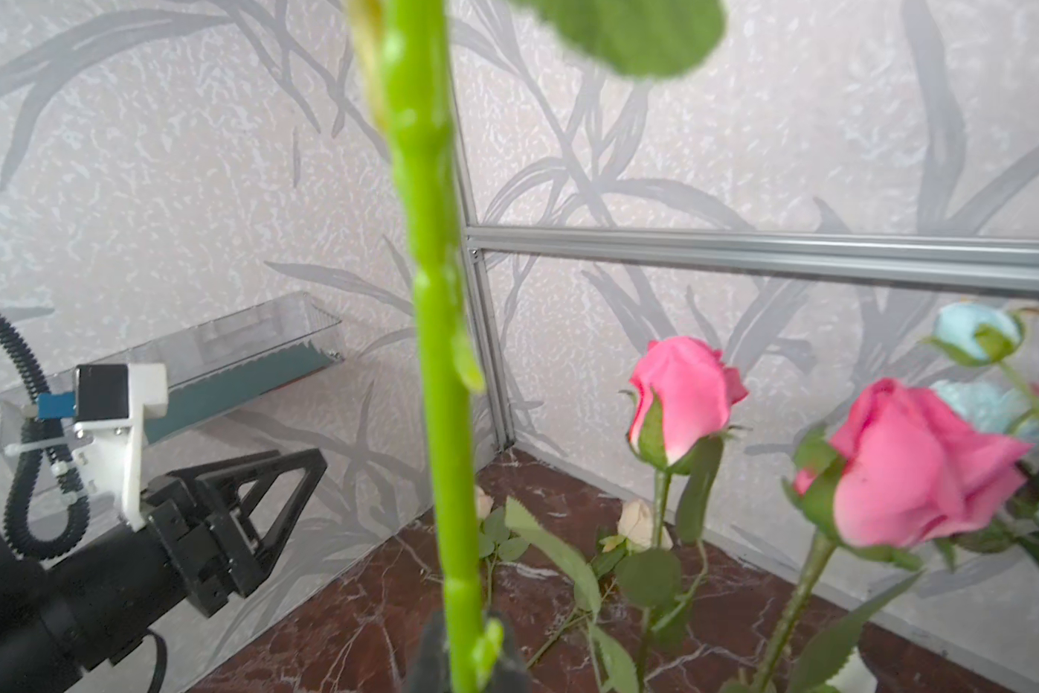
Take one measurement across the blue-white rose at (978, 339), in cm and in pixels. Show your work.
Actual span ~ 2.8 cm
Edge pixels: (978, 304), (978, 365)
Apparent span = 365 - 304 = 61 px
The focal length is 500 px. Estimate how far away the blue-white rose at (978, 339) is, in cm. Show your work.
Distance from the camera = focal length * actual span / apparent span = 500 * 2.8 / 61 = 23.0 cm
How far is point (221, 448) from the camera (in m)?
0.702
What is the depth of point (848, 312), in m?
0.502
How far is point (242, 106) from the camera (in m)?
0.643
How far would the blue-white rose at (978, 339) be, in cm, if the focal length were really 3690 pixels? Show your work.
Distance from the camera = focal length * actual span / apparent span = 3690 * 2.8 / 61 = 169.4 cm
